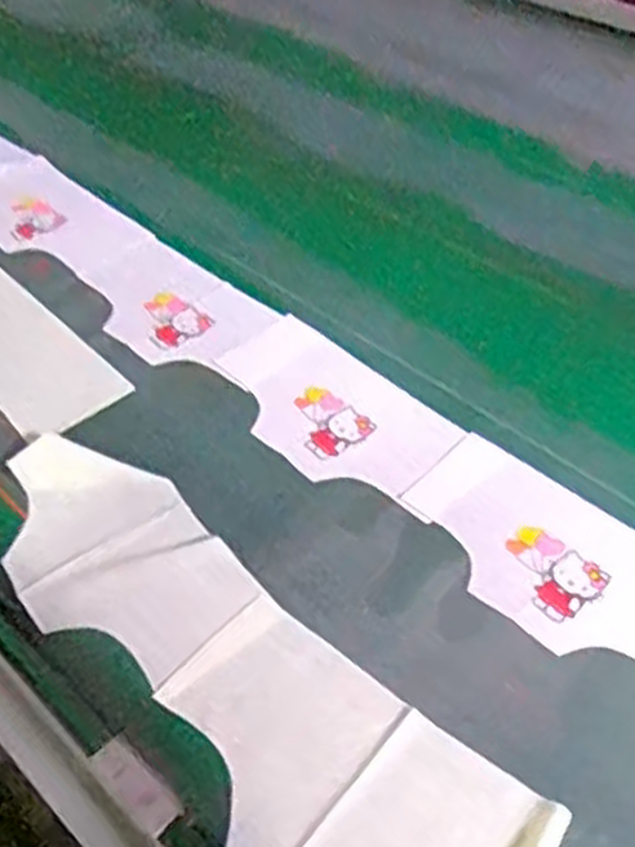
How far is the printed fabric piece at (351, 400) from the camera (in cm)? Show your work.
Opposite edges: (227, 352), (417, 481)
Physical size ≈ 21.4 cm
Size in pixels = √((417 - 227)² + (481 - 352)²) = 230 px
Focal length ≈ 920 px
Depth = focal length × physical size / size in pixels = 920 × 21.4 / 230 = 85.6 cm
